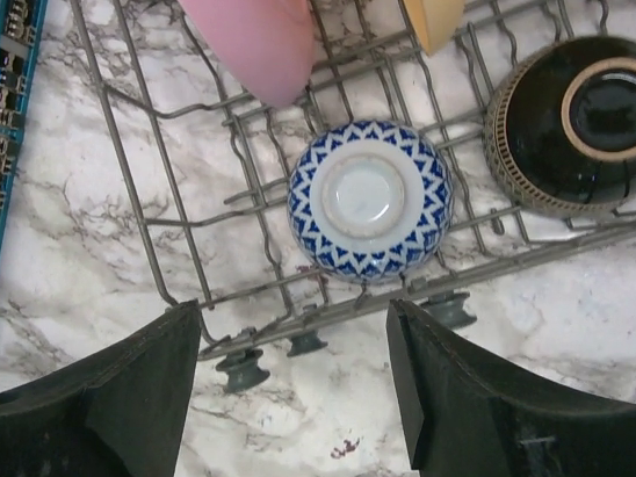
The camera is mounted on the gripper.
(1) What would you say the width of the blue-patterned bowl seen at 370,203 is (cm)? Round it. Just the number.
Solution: 10
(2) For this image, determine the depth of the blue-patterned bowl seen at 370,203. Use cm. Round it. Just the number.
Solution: 27
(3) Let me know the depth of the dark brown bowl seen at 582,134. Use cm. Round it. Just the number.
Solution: 24
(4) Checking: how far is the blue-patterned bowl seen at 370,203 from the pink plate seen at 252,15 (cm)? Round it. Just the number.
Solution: 12
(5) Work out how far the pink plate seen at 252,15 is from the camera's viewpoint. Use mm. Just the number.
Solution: 201
